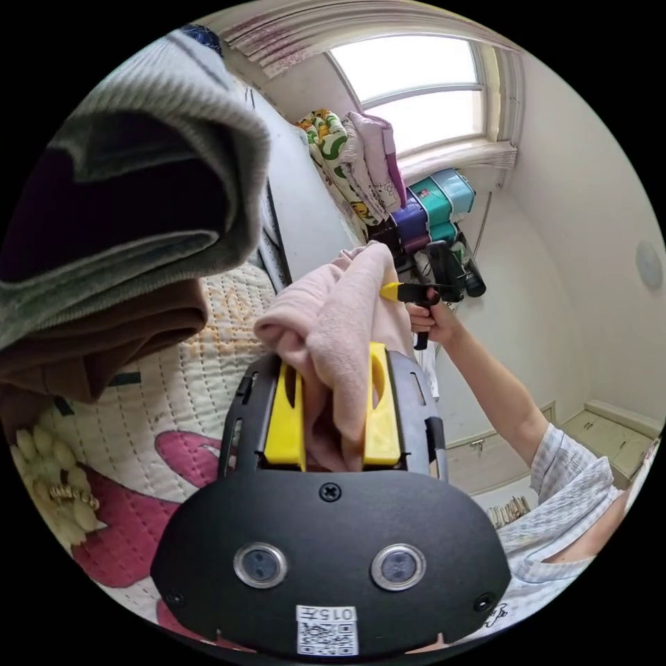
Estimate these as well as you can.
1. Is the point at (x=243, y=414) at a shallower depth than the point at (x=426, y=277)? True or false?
true
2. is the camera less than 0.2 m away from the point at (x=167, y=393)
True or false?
true
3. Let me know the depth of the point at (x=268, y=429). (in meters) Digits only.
0.070
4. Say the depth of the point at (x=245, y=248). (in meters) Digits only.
0.087
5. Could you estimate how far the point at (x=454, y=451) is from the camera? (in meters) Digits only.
2.195
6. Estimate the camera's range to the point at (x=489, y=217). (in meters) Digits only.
2.002
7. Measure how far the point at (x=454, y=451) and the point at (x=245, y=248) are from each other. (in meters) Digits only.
3.174
